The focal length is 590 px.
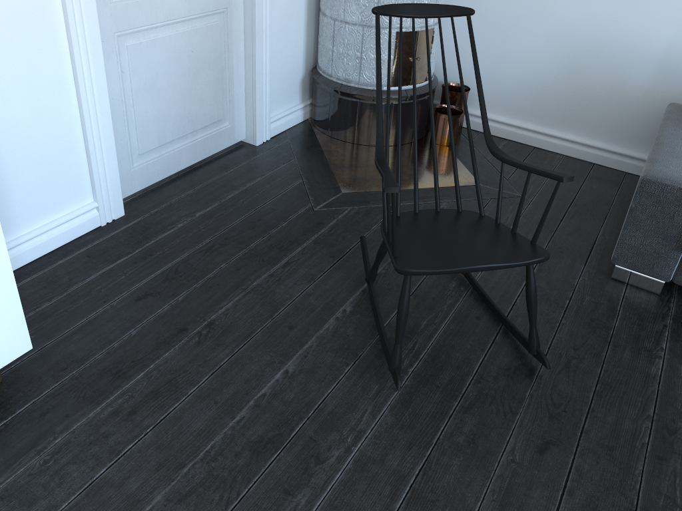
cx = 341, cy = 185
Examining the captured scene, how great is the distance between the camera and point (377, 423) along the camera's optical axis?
1723 mm

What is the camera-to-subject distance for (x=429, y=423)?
1734mm

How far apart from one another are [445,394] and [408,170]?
59.7 inches

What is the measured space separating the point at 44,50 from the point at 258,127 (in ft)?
4.39

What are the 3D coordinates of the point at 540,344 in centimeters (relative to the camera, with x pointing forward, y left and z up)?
(206, -70, -56)

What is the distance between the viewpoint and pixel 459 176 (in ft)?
10.3

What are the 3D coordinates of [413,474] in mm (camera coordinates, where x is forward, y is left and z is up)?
(1585, -195, -782)

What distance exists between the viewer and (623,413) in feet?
5.94

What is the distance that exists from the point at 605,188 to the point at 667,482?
5.88 ft

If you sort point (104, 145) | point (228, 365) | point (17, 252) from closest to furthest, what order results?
point (228, 365), point (17, 252), point (104, 145)

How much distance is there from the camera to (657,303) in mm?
2298

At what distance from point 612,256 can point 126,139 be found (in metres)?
2.12

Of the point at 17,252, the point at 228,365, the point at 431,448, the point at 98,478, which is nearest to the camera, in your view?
the point at 98,478

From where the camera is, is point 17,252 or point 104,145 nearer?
point 17,252

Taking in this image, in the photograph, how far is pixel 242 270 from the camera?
2.31 metres

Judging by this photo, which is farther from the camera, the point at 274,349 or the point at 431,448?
the point at 274,349

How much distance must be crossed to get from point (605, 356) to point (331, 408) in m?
1.00

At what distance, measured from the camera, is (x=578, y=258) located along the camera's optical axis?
2540 mm

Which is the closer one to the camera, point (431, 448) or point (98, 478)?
point (98, 478)

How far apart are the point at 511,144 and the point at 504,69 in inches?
17.8

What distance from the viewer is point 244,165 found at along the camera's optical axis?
3.10 m

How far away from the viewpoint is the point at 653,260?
2284 millimetres

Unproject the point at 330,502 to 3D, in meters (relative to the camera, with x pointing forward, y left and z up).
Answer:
(1.50, 0.03, -0.81)
